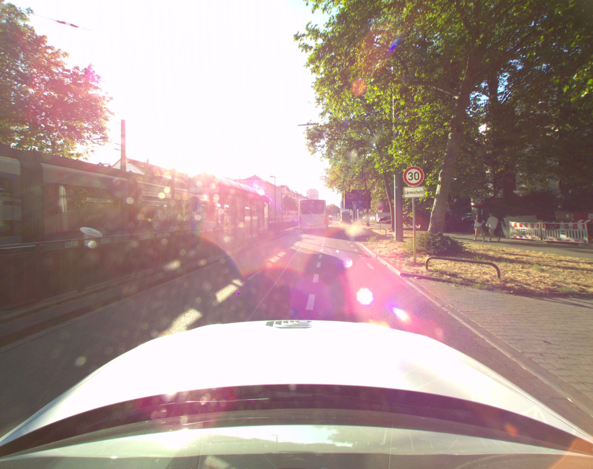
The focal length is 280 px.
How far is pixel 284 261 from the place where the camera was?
9.73 metres

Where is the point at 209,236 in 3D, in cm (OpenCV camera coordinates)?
(-316, 6, 1010)

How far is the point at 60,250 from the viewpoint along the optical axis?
4479 mm

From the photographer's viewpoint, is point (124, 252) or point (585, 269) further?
point (585, 269)

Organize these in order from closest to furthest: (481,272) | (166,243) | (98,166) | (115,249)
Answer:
(115,249), (481,272), (166,243), (98,166)

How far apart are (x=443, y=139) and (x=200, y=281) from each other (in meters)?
10.9

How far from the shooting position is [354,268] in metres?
8.53

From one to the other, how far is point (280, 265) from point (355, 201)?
34349mm

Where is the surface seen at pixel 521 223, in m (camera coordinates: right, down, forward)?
(12.98, -0.68, 16.85)

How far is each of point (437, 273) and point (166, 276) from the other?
6.44 m

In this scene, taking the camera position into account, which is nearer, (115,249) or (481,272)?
(115,249)

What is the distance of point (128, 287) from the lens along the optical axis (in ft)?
18.0

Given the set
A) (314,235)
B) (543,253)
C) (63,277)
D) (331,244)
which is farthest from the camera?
(314,235)

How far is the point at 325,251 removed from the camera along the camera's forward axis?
12.5 meters

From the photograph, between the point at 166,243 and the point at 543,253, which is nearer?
the point at 166,243

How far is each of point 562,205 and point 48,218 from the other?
85.2 feet

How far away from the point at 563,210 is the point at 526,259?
45.5ft

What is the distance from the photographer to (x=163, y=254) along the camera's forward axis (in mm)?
7320

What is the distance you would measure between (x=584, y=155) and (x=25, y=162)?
22.5 metres

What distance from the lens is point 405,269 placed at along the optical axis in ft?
25.5

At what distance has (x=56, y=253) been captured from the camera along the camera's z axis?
14.6 ft

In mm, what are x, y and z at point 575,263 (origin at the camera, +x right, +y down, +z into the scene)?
(7462, 744, 7935)

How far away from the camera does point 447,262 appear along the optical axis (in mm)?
8534
